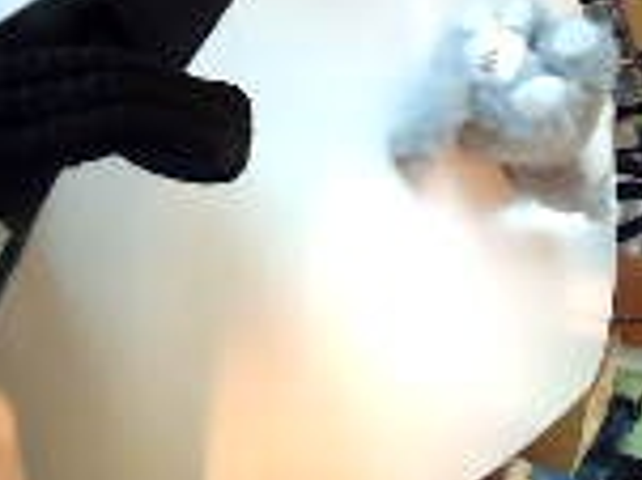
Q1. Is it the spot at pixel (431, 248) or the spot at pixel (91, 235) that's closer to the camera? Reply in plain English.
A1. Between the spot at pixel (431, 248) and the spot at pixel (91, 235), the one closer to the camera is the spot at pixel (91, 235).

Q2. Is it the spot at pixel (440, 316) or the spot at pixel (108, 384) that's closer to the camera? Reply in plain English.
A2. Between the spot at pixel (440, 316) and the spot at pixel (108, 384), the one closer to the camera is the spot at pixel (108, 384).

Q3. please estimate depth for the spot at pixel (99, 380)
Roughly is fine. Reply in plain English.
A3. The depth of the spot at pixel (99, 380) is 3 inches.

